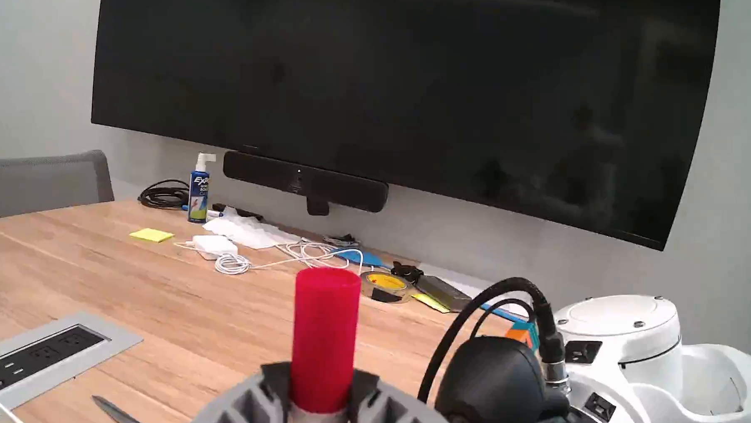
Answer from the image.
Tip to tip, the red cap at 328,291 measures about 4 cm.
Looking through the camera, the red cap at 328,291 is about 10 cm away.
